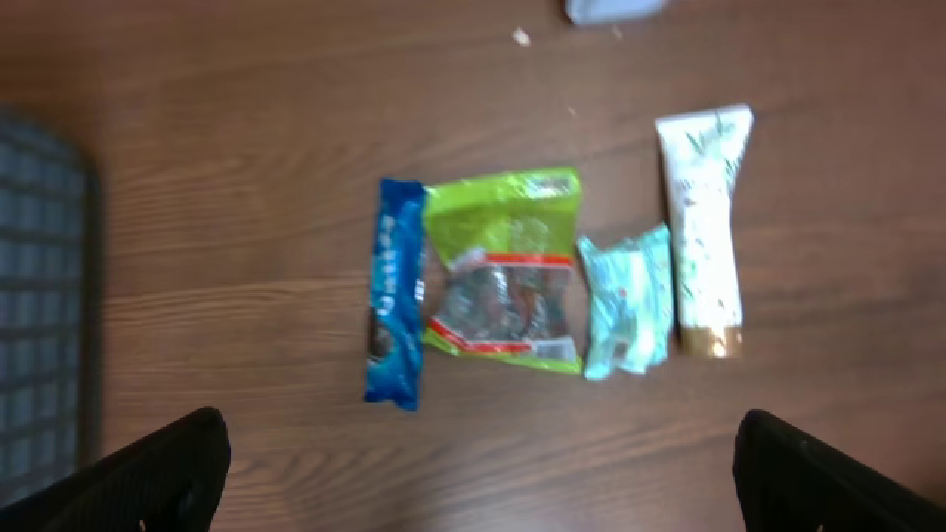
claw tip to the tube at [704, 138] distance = 40.6cm
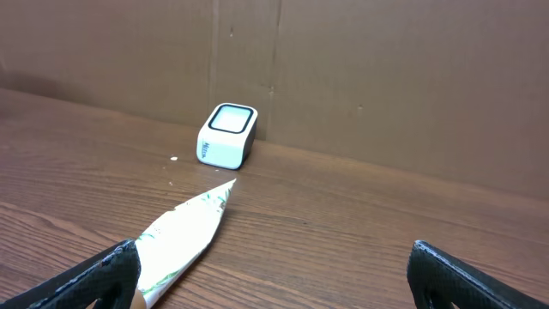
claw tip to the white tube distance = 22.9cm
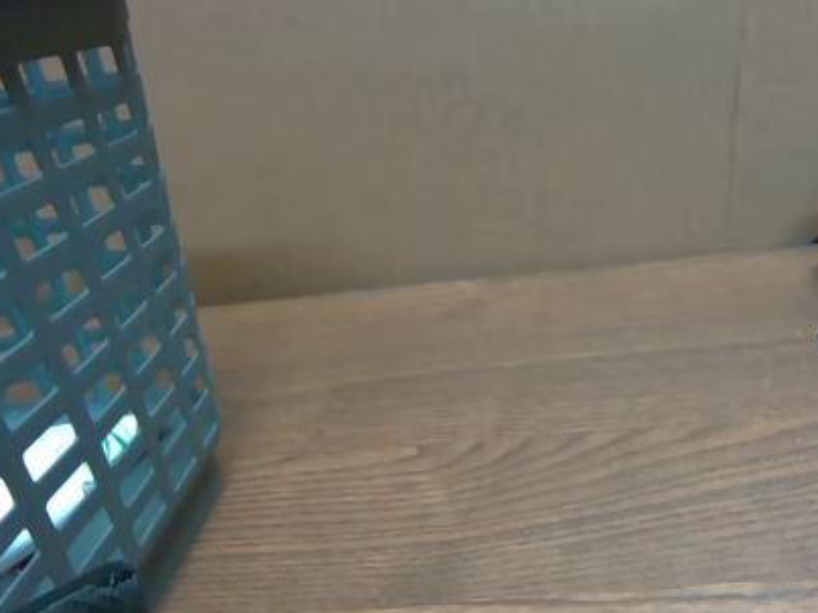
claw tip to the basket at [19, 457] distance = 20.6cm
